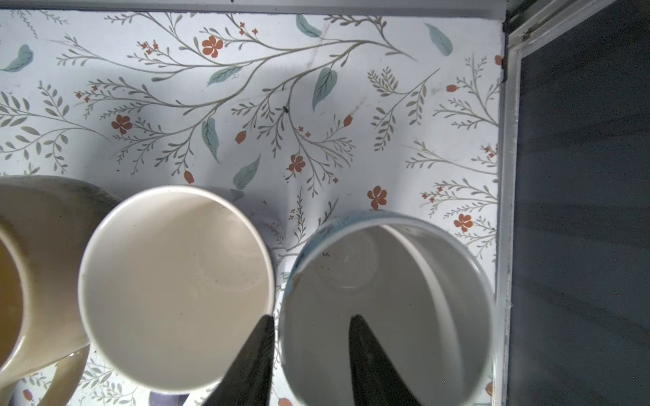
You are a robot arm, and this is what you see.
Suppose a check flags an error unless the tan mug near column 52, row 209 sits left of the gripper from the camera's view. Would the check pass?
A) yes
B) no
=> A)
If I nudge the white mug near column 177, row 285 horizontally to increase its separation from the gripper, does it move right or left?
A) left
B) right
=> A)
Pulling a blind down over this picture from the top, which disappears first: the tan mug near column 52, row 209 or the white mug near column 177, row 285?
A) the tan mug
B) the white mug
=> A)
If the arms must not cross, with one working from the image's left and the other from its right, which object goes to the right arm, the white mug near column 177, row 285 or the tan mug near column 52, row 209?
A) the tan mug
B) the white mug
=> B)
